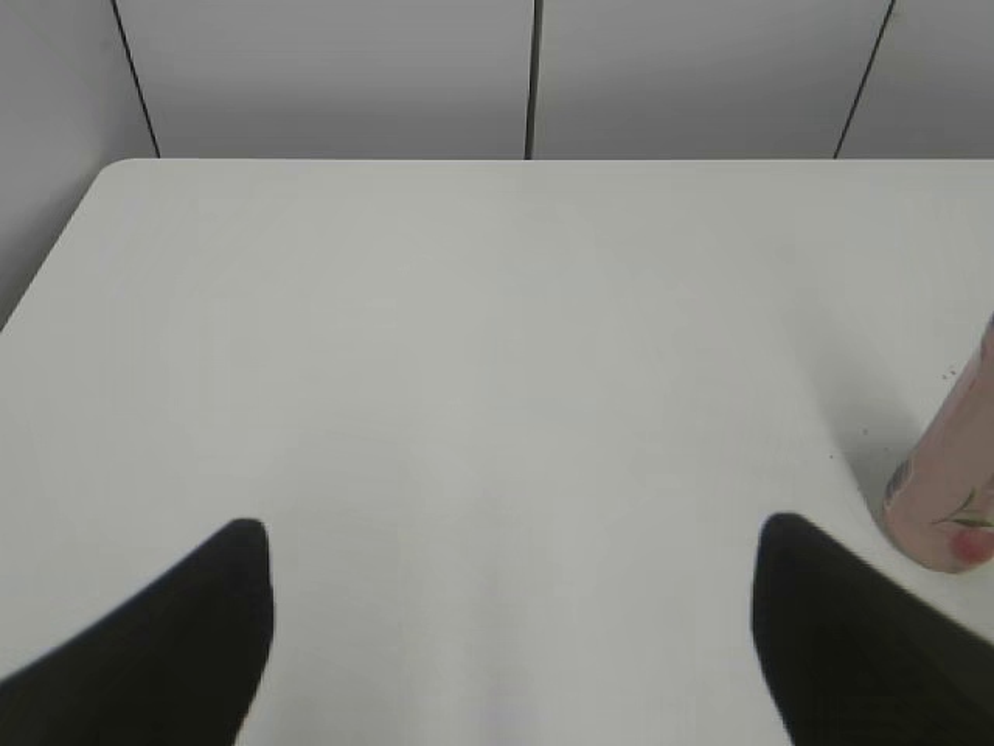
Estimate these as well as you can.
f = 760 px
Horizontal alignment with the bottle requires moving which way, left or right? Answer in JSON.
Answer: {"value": "right"}
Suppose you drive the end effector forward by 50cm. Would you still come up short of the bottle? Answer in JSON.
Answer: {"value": false}
